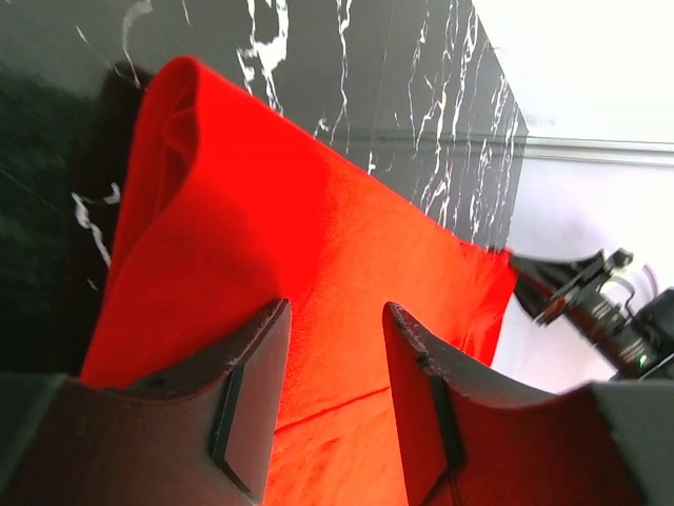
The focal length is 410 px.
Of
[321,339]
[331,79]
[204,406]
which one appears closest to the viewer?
[204,406]

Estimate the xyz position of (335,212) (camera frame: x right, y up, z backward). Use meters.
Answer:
(-0.001, 0.018, -0.165)

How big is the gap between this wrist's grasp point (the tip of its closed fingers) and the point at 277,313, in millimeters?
28

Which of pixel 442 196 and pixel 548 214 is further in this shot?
pixel 548 214

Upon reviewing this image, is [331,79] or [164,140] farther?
[331,79]

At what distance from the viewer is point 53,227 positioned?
0.083 metres

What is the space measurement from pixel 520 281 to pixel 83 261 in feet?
1.864

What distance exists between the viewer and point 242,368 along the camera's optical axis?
0.084 meters

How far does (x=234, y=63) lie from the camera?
0.115 m

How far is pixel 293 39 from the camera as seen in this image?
0.134 m

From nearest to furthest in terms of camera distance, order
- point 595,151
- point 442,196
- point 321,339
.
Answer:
1. point 321,339
2. point 442,196
3. point 595,151

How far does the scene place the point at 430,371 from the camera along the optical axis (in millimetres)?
83

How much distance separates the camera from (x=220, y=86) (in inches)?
4.10

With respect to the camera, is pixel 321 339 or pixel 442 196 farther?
pixel 442 196

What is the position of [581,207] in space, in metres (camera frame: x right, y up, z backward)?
(0.388, 0.079, -0.649)

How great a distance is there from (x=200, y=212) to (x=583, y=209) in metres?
0.691

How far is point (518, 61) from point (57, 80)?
15.77 inches

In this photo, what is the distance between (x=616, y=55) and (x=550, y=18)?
0.090m

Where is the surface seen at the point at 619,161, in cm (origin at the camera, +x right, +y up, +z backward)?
(42.3, 14.3, -61.1)

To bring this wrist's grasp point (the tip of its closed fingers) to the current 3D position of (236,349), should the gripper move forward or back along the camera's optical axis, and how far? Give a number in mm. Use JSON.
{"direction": "back", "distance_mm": 55}

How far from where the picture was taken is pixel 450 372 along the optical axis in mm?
82

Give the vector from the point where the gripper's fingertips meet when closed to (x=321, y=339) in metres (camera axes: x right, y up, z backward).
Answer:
(-0.005, -0.017, -0.029)

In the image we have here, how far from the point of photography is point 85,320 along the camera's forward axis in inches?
3.64

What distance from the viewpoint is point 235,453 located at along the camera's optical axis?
78 millimetres

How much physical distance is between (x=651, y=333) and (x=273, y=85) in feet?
1.878

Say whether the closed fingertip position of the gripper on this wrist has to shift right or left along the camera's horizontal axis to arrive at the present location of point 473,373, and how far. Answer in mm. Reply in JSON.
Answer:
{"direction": "right", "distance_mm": 29}

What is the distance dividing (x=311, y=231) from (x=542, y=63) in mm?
346
